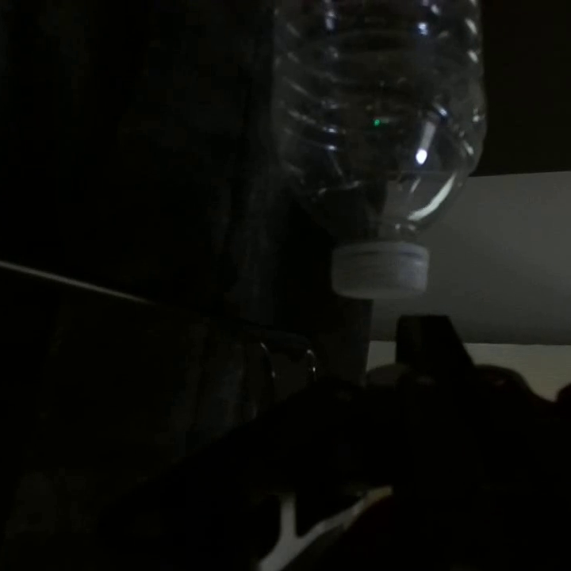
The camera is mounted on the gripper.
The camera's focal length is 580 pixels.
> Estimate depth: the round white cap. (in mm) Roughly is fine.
154 mm
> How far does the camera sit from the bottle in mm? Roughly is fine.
154 mm
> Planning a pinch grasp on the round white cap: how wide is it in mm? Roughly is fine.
15 mm
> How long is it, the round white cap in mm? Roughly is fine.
26 mm
